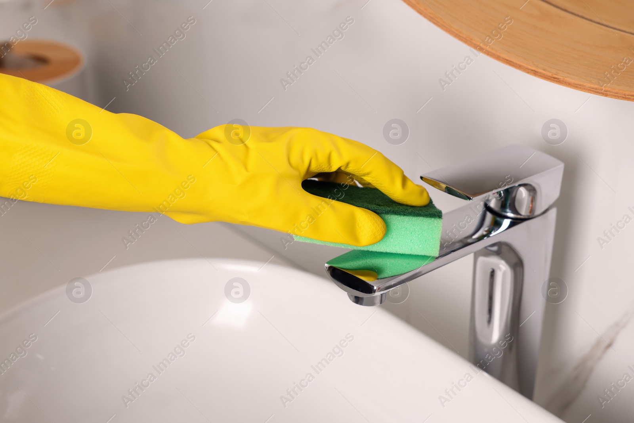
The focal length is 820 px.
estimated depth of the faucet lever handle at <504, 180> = 0.513 meters.
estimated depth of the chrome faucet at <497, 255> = 0.553 meters.
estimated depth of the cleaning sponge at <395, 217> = 0.525 meters.
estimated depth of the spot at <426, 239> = 0.518 meters.
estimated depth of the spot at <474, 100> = 0.664 meters.
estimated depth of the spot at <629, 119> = 0.575 meters.
